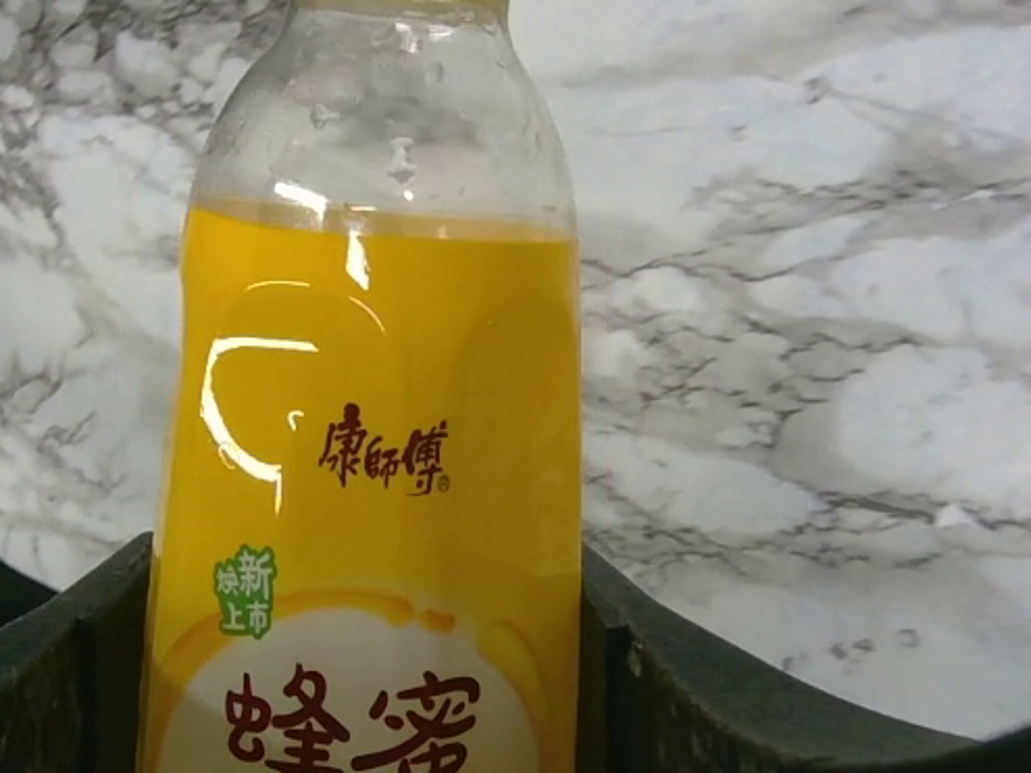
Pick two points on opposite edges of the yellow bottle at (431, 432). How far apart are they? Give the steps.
True size ≈ 4.8 cm
Edges: (175, 422), (579, 439)
Apparent size = √((579 - 175)² + (439 - 422)²) = 404 px
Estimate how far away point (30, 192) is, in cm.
41.1
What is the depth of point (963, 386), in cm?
25.6
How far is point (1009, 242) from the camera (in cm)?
25.2
